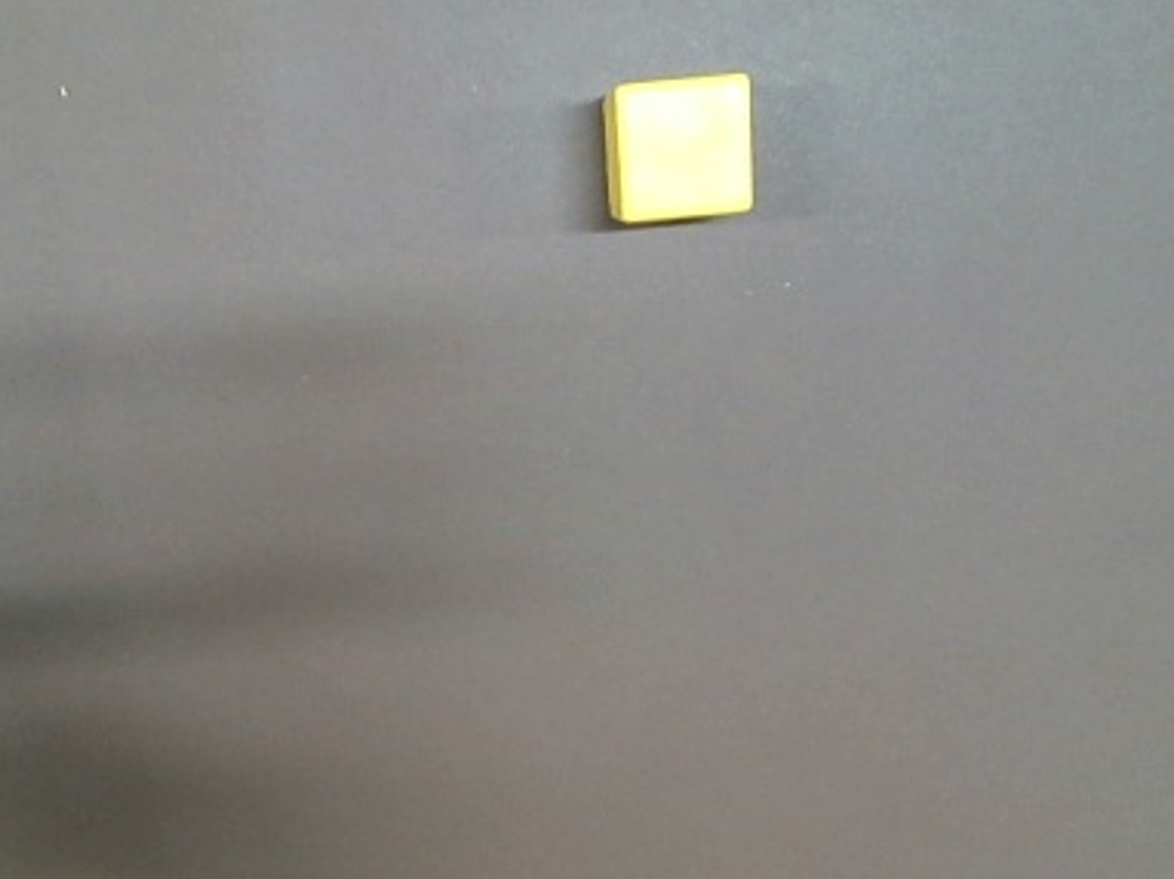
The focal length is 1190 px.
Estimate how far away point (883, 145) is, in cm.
48.8
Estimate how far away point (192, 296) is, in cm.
51.1
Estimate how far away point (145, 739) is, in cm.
57.0
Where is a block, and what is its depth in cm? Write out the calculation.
Location: (677, 152)
Endpoints: (603, 154), (753, 144)
Span in pixels = √((753 - 603)² + (154 - 144)²) = 150 px
True span ≈ 5.7 cm
Depth = focal length × true span / span in pixels = 1190 × 5.7 / 150 = 45.2 cm
